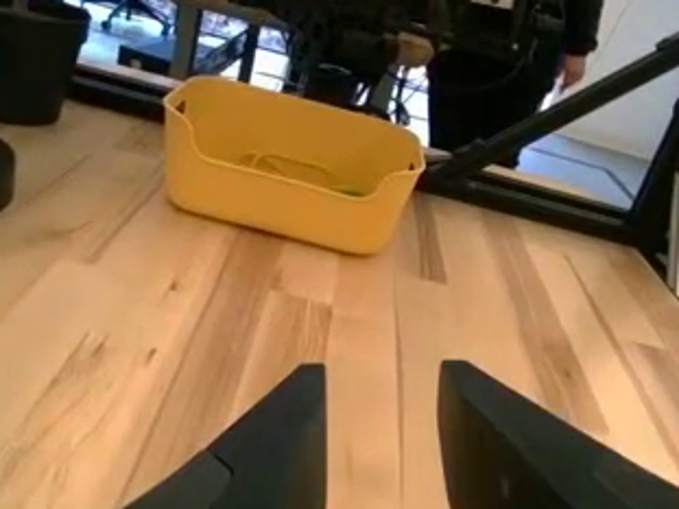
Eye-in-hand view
depth reading for the shallow yellow-orange plastic bin: 25.6 inches.
the shallow yellow-orange plastic bin - width: 7.4 inches.
